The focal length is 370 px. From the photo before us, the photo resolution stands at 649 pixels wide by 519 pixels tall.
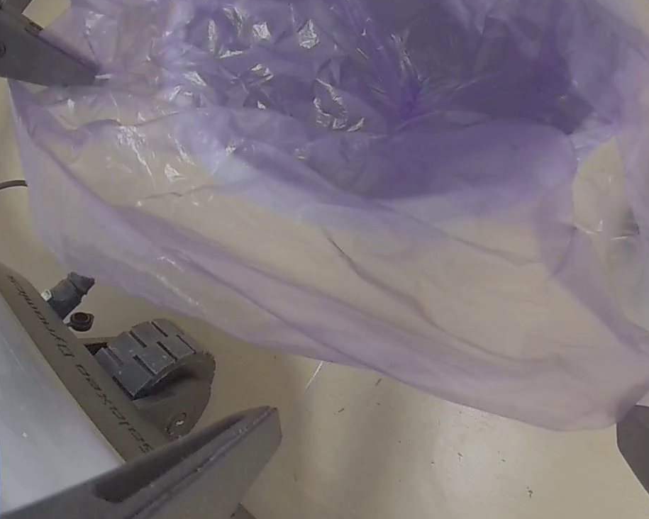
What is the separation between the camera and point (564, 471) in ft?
0.948

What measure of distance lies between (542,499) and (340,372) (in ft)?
0.804

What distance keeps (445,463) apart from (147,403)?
0.883ft

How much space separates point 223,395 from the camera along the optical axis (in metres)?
0.392

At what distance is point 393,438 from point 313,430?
80mm

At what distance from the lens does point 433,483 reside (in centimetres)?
32.6

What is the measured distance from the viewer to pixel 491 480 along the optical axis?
0.310m

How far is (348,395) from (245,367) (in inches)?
4.36

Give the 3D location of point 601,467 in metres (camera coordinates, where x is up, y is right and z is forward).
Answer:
(-0.225, 0.264, 0.277)

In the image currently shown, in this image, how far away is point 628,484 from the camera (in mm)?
265

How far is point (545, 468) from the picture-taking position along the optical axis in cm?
29.5

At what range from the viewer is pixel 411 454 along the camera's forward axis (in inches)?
13.18

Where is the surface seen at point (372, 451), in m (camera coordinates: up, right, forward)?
(-0.190, 0.039, 0.345)

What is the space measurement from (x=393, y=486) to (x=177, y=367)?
23.1 centimetres

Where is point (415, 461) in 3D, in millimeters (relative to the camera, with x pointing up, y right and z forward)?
(-201, 80, 333)

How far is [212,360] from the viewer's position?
1.207 ft

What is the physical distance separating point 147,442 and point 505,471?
31.1 centimetres

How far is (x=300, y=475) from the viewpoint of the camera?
1.192 feet
